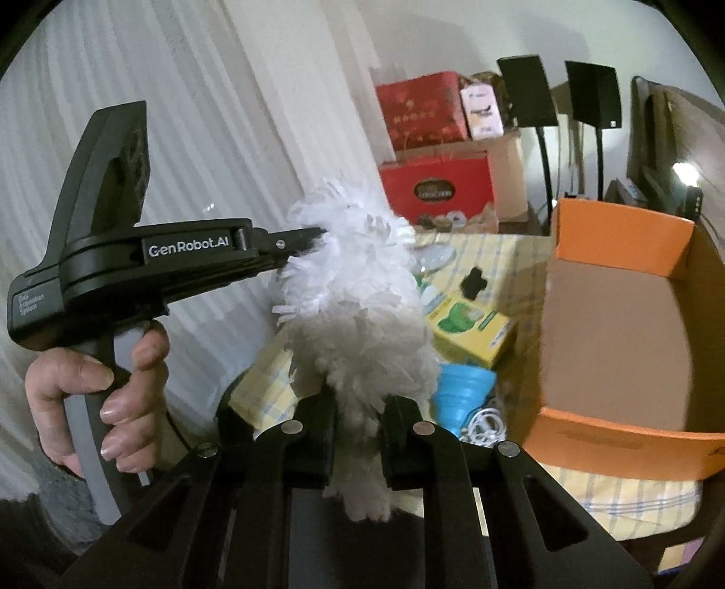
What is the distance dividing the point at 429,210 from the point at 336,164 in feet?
1.046

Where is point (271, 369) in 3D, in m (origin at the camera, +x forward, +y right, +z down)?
(0.368, -0.116, 0.095)

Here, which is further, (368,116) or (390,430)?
(368,116)

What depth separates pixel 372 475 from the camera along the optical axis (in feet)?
0.308

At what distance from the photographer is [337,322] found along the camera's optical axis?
119mm

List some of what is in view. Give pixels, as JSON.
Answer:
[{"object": "open orange box", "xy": [620, 317]}]

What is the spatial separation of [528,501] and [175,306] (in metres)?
0.594

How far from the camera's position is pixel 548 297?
0.178 metres

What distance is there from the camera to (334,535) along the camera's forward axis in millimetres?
187

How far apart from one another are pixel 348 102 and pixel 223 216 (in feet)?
1.231

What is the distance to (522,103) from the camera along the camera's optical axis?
0.525m

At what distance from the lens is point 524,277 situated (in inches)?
12.73

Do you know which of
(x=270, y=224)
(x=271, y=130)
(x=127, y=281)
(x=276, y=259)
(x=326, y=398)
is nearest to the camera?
(x=127, y=281)

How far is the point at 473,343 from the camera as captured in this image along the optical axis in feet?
0.774

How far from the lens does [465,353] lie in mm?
238

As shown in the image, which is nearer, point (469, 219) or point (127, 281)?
point (127, 281)

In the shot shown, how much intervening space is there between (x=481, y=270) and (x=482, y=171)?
1.323 feet

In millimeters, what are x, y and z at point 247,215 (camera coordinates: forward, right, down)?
(515, -216, -173)
